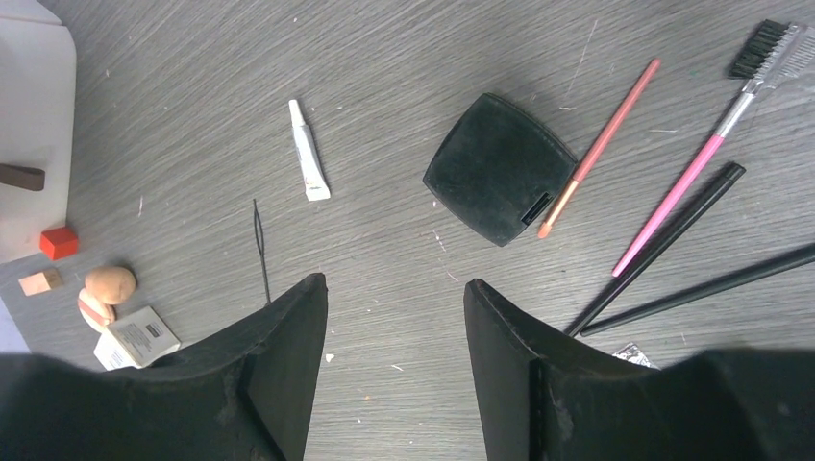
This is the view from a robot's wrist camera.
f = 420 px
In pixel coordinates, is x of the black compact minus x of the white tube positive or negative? positive
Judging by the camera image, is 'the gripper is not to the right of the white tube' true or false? false
